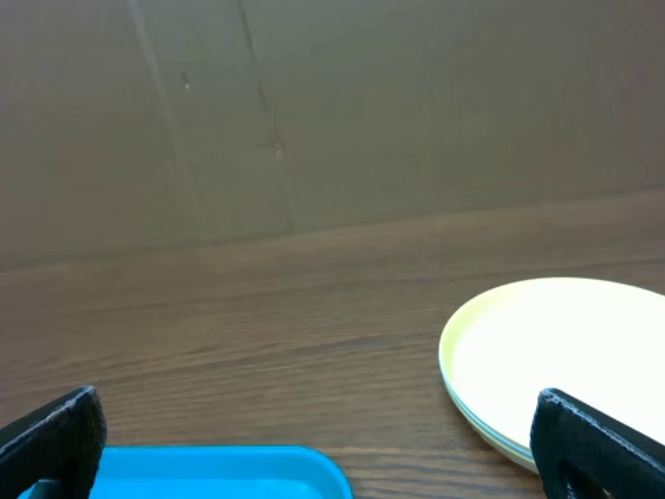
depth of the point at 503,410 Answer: about 304 mm
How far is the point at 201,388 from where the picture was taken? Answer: about 390 mm
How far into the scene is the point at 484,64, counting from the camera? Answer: about 540 mm
